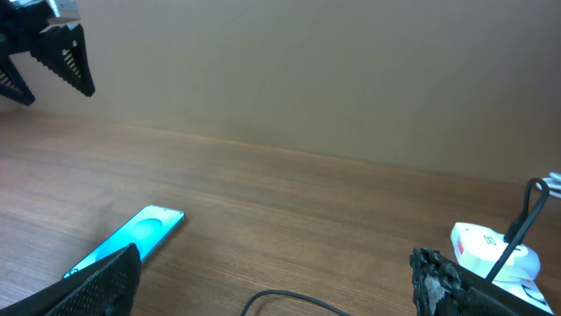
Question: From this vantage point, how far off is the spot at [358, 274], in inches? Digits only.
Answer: 13.2

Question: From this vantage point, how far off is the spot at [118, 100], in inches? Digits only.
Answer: 30.0

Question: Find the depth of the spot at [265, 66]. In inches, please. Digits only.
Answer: 24.0

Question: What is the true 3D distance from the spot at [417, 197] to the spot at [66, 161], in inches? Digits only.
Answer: 26.7

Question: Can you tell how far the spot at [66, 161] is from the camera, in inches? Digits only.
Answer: 22.4

